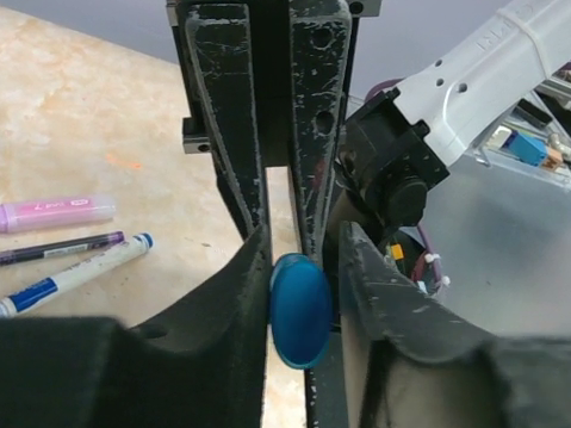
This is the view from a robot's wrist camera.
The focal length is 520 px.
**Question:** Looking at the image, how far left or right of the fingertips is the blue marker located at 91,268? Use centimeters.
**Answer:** Left: 15.3 cm

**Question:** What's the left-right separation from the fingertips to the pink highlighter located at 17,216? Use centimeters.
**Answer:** Left: 20.9 cm

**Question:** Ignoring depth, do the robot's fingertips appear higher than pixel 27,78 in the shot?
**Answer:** No

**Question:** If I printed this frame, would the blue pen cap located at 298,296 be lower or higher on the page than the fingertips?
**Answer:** Lower

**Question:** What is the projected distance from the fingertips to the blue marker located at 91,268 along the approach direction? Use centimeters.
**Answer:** 9.6 cm

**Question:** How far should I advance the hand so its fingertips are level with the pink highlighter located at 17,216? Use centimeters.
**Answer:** 12.8 cm

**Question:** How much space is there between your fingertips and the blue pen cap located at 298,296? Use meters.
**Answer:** 0.029 m

